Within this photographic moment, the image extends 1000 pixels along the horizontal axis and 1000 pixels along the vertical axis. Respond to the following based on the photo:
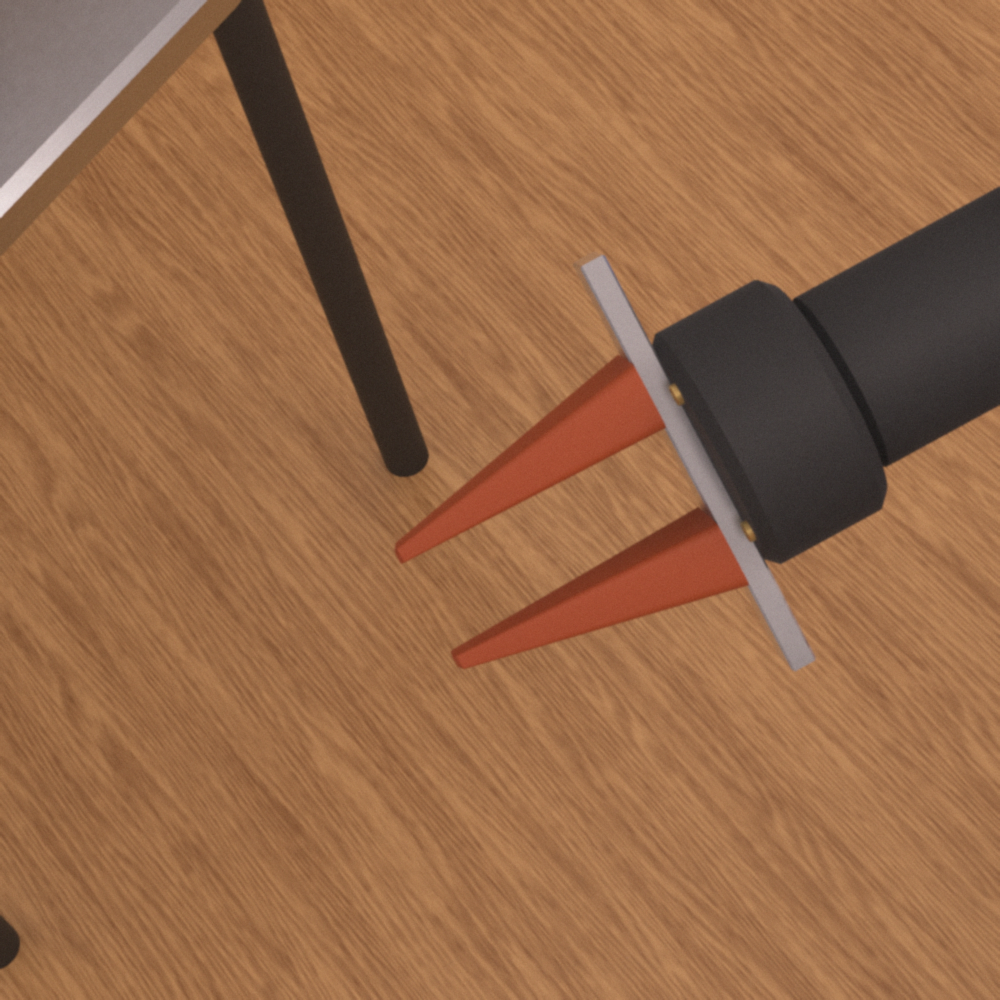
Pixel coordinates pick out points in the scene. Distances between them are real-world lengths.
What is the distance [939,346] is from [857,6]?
3.790ft

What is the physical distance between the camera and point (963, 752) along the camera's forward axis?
4.421 feet

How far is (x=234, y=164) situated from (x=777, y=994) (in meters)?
0.684

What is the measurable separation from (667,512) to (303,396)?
25.0 cm

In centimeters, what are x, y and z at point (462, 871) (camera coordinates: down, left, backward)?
(20.7, 2.1, -136.1)

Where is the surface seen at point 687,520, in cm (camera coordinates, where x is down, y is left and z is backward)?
(0.5, -4.2, -54.6)

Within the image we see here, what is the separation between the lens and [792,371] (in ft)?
1.680

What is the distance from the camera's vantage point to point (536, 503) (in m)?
1.473

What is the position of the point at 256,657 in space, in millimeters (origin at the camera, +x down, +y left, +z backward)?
(94, 145, -1452)

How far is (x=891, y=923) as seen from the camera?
130.5cm

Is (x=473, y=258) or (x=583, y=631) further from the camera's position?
(x=473, y=258)

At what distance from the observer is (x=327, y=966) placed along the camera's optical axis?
1346mm

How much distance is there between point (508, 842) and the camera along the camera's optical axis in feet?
4.479

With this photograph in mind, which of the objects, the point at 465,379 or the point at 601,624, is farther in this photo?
the point at 465,379

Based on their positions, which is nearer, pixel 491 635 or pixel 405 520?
pixel 491 635

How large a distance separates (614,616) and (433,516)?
45 millimetres

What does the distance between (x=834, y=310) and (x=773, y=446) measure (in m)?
0.035

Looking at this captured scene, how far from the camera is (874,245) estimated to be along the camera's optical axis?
152.7cm

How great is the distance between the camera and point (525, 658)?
1422 mm

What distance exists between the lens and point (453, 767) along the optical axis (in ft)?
4.574
